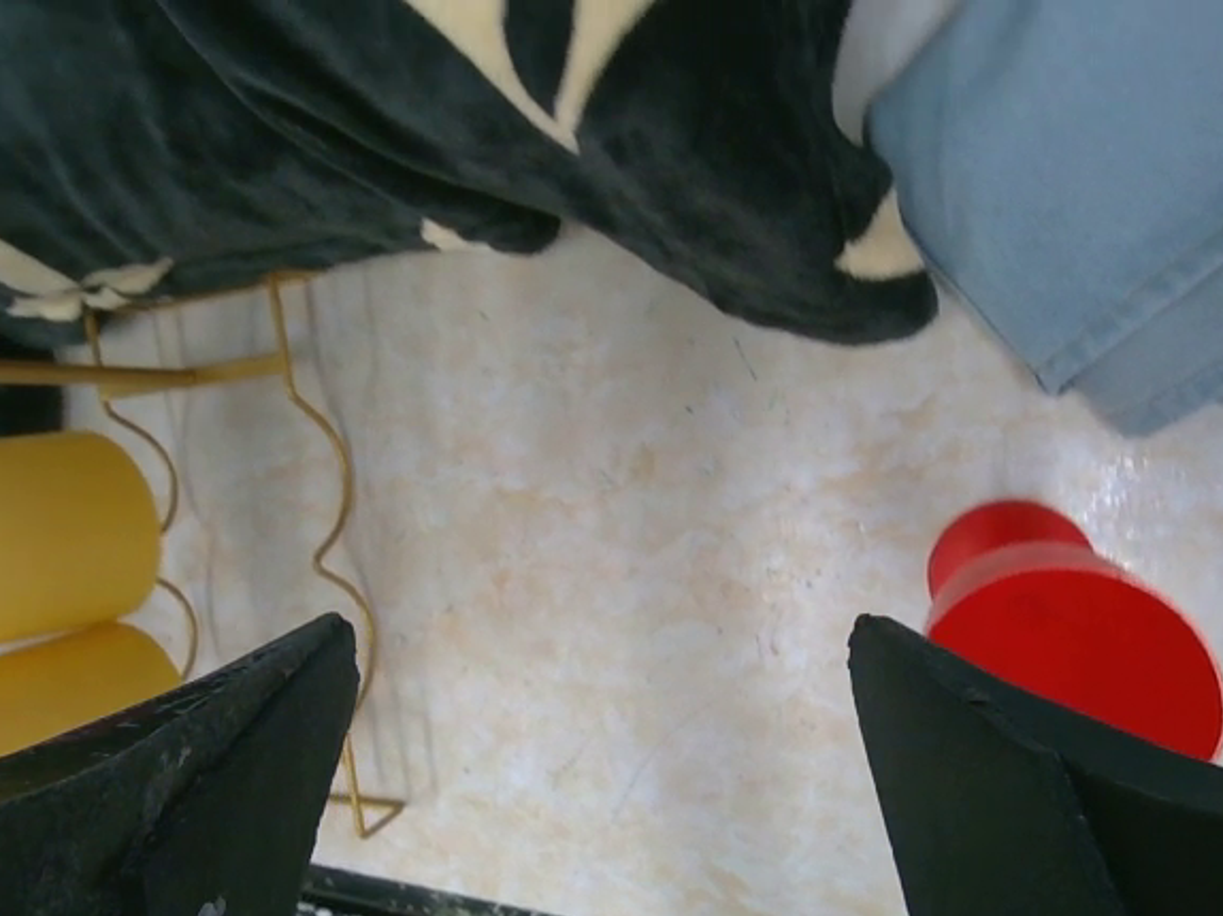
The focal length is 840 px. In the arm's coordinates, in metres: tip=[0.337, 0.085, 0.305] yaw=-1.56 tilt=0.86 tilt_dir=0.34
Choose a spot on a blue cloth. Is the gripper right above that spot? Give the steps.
Blue cloth: pixel (1100, 158)
Spot straight below the gripper: (814, 518)
Offset right in the picture ≈ 0.116 m
Offset up in the picture ≈ 0.150 m
Picture right, in the arm's axes = (cos(yaw), sin(yaw)) = (cos(-1.56), sin(-1.56)) = (0.011, -1.000)
Picture up, in the arm's axes = (-sin(yaw), cos(yaw)) = (1.000, 0.011)
Move = offset right * picture right + offset up * picture up = 0.116 * (0.011, -1.000) + 0.150 * (1.000, 0.011) = (0.151, -0.114) m
Target = tip + move = (0.337, 0.085) + (0.151, -0.114) = (0.488, -0.029) m
Distance to move = sqrt(0.151^2 + (-0.114)^2) = 0.189 m
Lined up (within 0.02 m)? 0.189 >= 0.02, so no
